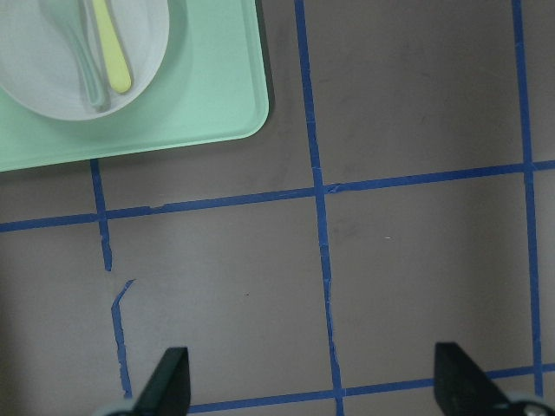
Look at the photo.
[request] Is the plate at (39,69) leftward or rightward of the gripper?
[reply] left
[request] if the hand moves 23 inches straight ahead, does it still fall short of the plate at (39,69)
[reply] no
